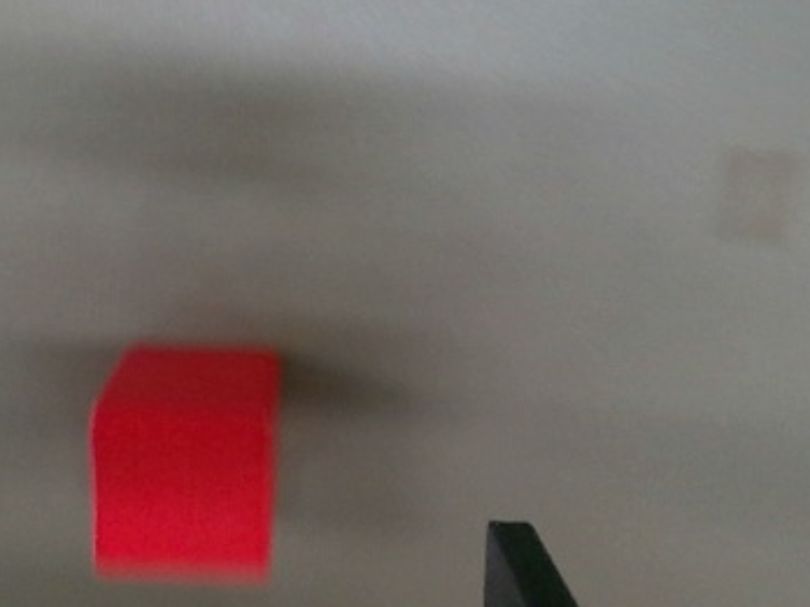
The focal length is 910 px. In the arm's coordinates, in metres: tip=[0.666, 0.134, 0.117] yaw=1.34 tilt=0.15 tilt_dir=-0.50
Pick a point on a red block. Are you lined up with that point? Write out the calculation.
Red block: pixel (187, 412)
Going straight down, the gripper lands at: (262, 308)
Gap right in the picture ≈ -0.017 m
Gap up in the picture ≈ -0.008 m
Picture right, in the arm's axes = (cos(yaw), sin(yaw)) = (cos(1.34), sin(1.34)) = (0.229, 0.973)
Picture up, in the arm's axes = (-sin(yaw), cos(yaw)) = (-0.973, 0.229)
Move = gap right × picture right + gap up × picture up = -0.017 × (0.229, 0.973) + (-0.008) × (-0.973, 0.229) = (0.004, -0.018) m
Target = tip + move = (0.666, 0.134) + (0.004, -0.018) = (0.670, 0.116) m
Distance to move = √(0.004² + (-0.018)²) = 0.018 m
Lined up (within 0.02 m)? 0.018 < 0.02, so yes
